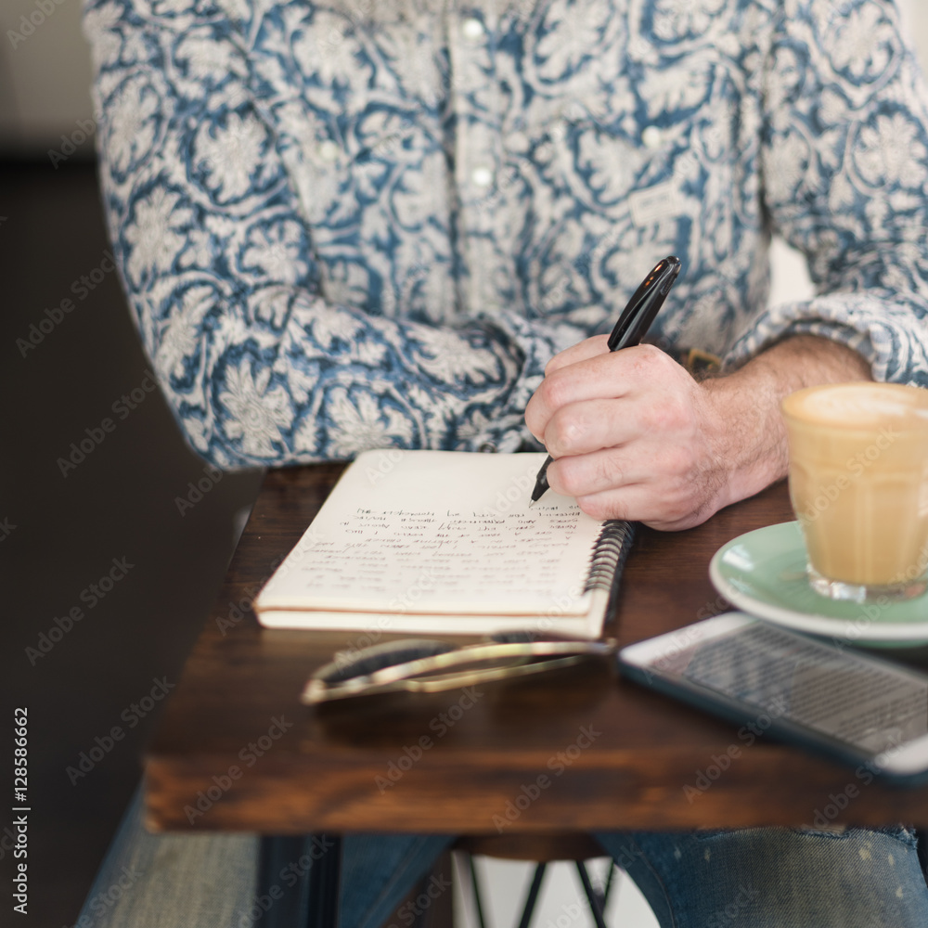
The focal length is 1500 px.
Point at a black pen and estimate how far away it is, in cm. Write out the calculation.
Location: (631, 328)
Edges: (529, 504), (674, 257)
Span in the image = √((674 − 529)² + (504 − 257)²) = 286 px
Actual span ≈ 14.9 cm
Distance from the camera = focal length × actual span / span in the image = 1500 × 14.9 / 286 = 78.1 cm
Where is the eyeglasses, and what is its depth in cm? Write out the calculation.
Location: (445, 665)
Edges: (306, 685), (615, 643)
Span in the image = √((615 − 306)² + (685 − 643)²) = 312 px
Actual span ≈ 12.7 cm
Distance from the camera = focal length × actual span / span in the image = 1500 × 12.7 / 312 = 61.1 cm
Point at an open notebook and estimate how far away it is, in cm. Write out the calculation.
Location: (446, 552)
Edges: (288, 555), (630, 544)
Span in the image = √((630 − 288)² + (555 − 544)²) = 342 px
Actual span ≈ 16.3 cm
Distance from the camera = focal length × actual span / span in the image = 1500 × 16.3 / 342 = 71.5 cm
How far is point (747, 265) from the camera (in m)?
1.115
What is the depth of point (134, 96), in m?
1.011
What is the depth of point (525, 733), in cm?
59.0
